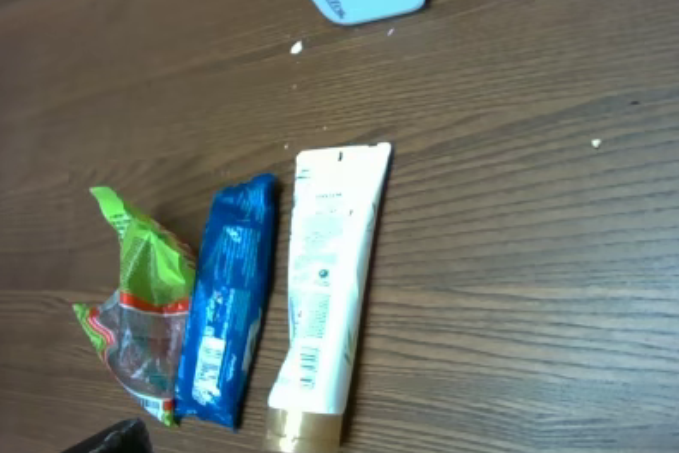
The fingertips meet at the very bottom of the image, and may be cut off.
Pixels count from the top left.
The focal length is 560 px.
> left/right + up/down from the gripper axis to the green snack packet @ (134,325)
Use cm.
left: 20.6 cm; down: 14.5 cm
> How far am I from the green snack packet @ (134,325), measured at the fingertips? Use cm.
36.5 cm
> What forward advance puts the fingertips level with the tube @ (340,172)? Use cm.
31.3 cm
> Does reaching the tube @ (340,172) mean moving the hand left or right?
left
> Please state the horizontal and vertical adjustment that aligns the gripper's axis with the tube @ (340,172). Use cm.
left: 5.9 cm; down: 4.7 cm
